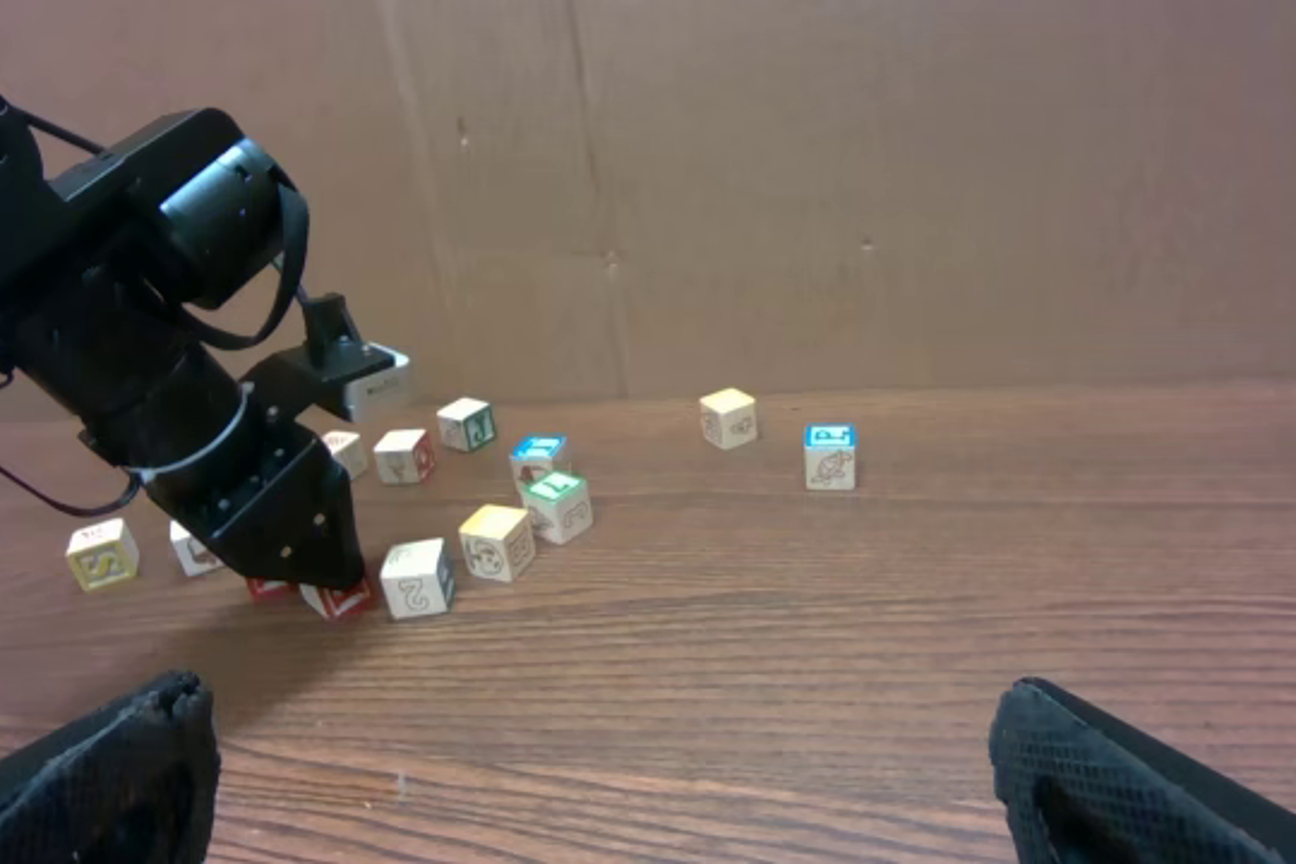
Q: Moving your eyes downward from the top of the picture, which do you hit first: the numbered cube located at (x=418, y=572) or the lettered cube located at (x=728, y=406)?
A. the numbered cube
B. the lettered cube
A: B
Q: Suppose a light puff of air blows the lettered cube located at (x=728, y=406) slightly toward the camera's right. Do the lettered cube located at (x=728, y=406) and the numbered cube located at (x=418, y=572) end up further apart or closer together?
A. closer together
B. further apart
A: B
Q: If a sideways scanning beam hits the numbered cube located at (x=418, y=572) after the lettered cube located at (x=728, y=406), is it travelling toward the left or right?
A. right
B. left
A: B
